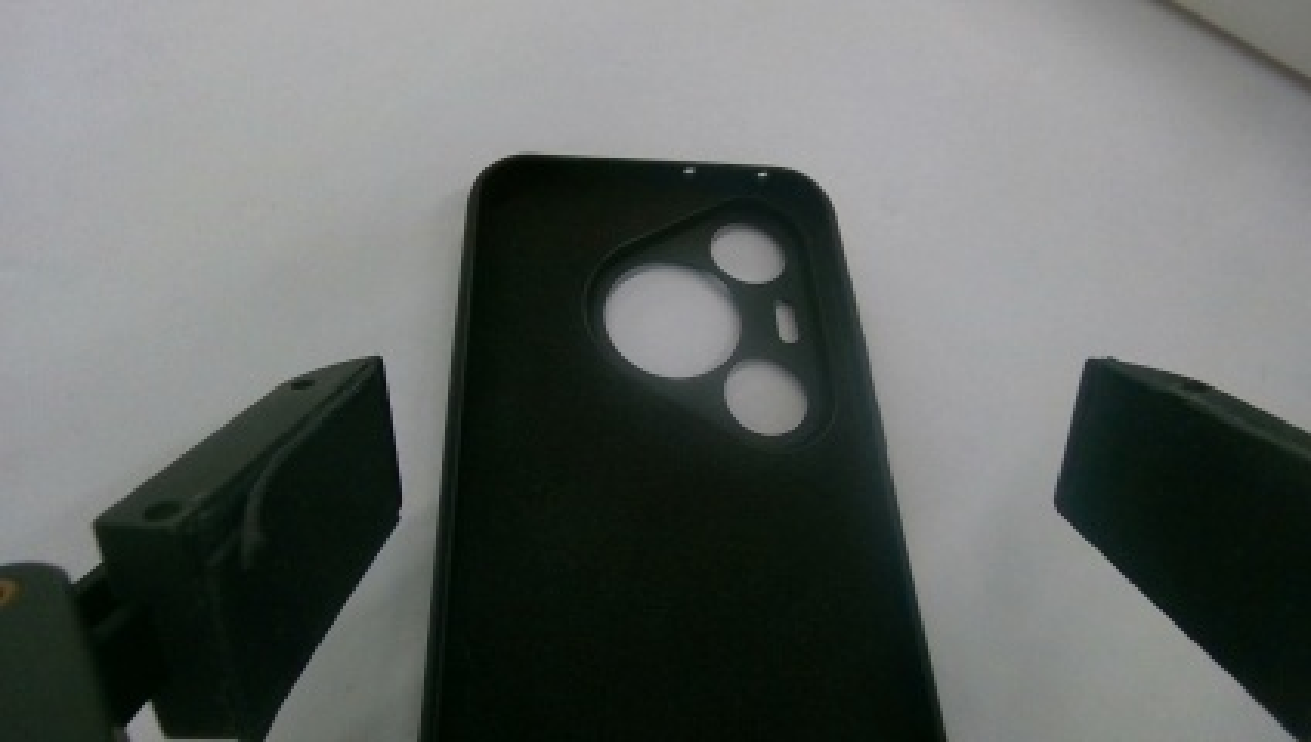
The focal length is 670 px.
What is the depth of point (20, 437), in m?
0.11
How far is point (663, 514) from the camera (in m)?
0.12
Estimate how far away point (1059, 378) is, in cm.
15.1
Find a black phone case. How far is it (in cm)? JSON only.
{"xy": [675, 595], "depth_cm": 11.5}
